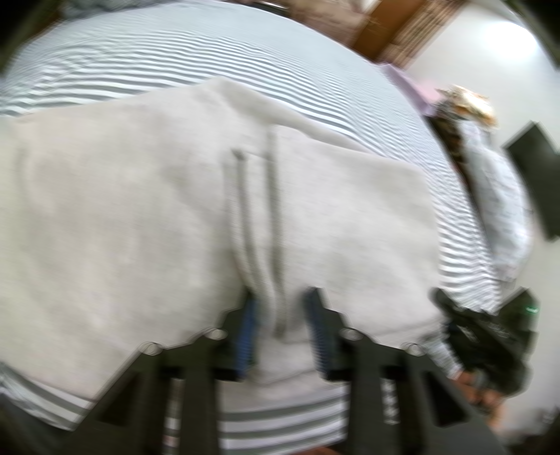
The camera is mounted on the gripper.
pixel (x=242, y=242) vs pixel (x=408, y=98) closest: Pixel (x=242, y=242)
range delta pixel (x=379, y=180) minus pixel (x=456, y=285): -1.7 in
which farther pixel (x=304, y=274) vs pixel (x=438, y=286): Pixel (x=438, y=286)
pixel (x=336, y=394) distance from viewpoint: 5.3 in
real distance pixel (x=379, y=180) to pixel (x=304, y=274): 5.8 in
